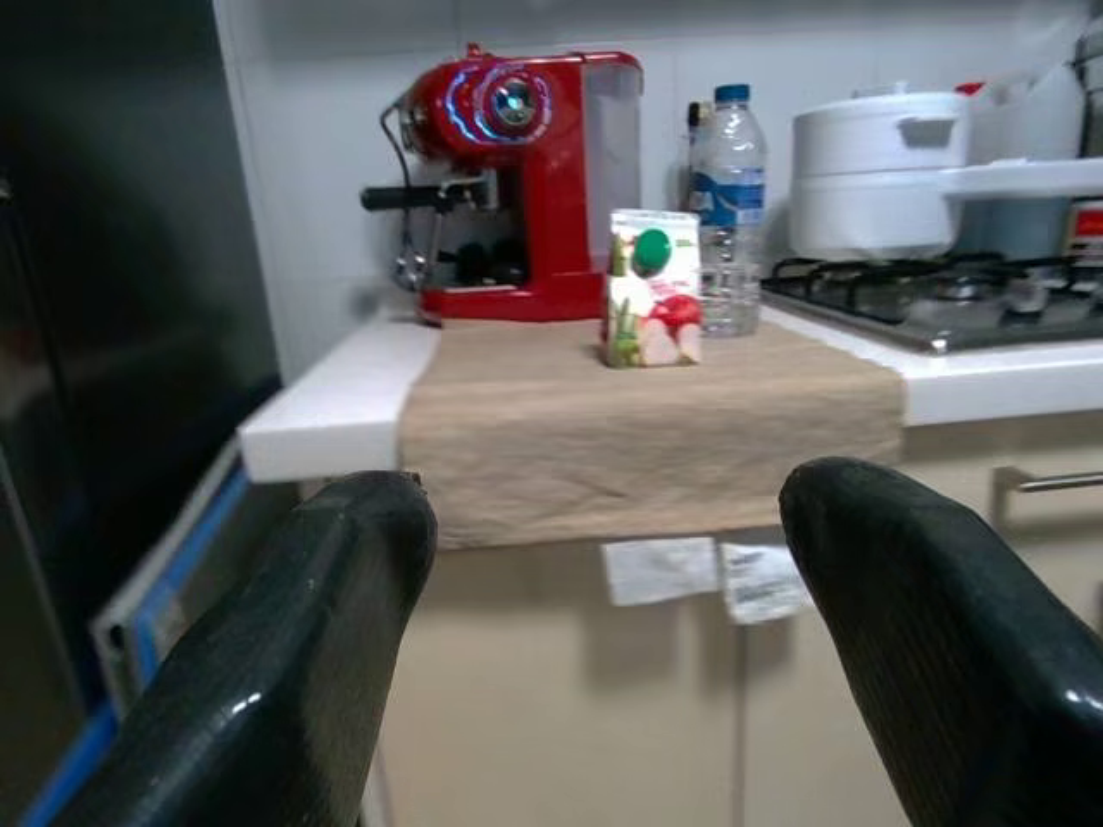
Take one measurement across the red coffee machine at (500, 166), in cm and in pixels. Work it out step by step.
Actual size ≈ 26.3 cm
Edge pixels: (496, 317), (503, 57)
Apparent size = √((503 − 496)² + (317 − 57)²) = 260 px
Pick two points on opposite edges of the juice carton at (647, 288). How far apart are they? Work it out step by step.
Actual size ≈ 6.8 cm
Edge pixels: (605, 288), (698, 288)
Apparent size = 698 − 605 = 93 px
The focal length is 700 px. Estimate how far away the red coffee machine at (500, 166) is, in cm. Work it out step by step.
Depth = focal length × actual size / apparent size = 700 × 26.3 / 260 = 70.8 cm
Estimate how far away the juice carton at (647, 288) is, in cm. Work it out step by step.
Depth = focal length × actual size / apparent size = 700 × 6.8 / 93 = 51.2 cm
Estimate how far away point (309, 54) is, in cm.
86.2
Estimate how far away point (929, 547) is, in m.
0.07
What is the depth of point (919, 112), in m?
0.73
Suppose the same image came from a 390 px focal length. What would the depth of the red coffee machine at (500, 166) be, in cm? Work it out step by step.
Depth = focal length × actual size / apparent size = 390 × 26.3 / 260 = 39.5 cm
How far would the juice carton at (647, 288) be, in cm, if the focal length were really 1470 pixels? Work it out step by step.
Depth = focal length × actual size / apparent size = 1470 × 6.8 / 93 = 107.5 cm
